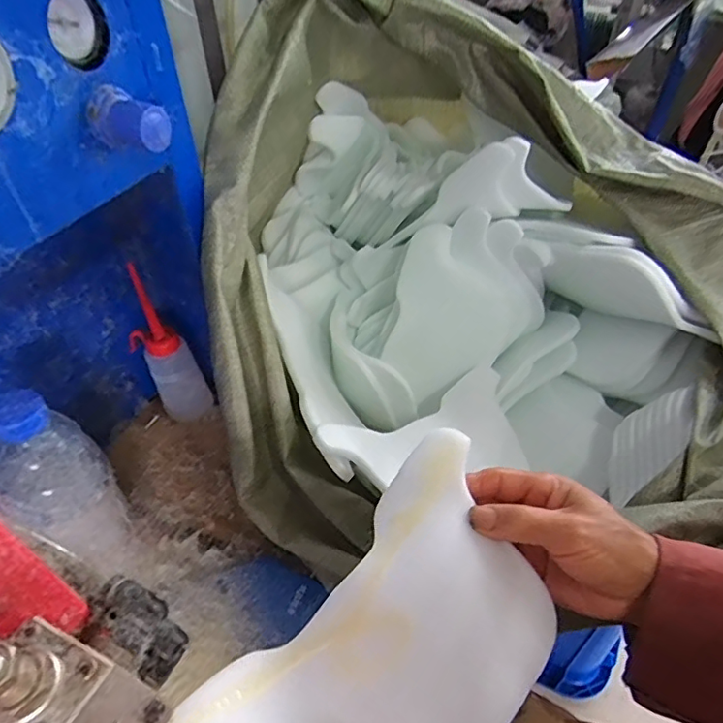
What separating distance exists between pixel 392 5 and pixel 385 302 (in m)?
0.280

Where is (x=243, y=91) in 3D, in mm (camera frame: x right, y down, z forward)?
(-97, -225, 508)

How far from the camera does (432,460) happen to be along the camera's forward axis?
359 mm

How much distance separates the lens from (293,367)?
1.761 ft

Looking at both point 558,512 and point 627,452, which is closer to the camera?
point 558,512

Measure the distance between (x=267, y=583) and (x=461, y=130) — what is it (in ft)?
2.020

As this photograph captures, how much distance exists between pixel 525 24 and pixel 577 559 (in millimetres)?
2400

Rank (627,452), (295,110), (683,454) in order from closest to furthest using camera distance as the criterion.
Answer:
1. (683,454)
2. (627,452)
3. (295,110)

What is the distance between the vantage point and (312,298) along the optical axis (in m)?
0.658

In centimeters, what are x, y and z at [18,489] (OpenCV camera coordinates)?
(-26.5, 10.3, 45.4)

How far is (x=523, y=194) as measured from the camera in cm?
60.3

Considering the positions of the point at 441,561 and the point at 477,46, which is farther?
the point at 477,46

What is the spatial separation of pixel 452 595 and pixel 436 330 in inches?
14.19

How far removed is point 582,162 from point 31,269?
1.782ft

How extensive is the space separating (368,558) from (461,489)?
0.248 ft

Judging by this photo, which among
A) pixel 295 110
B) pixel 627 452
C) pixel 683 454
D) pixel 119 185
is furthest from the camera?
pixel 295 110

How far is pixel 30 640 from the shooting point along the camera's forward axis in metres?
0.181

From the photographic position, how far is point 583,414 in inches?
23.42

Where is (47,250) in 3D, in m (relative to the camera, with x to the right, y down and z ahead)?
(-0.262, -0.090, 0.508)

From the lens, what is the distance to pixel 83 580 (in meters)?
0.222

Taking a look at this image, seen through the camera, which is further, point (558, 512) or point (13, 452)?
point (13, 452)

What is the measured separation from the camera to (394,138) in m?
0.760

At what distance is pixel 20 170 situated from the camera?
0.353m
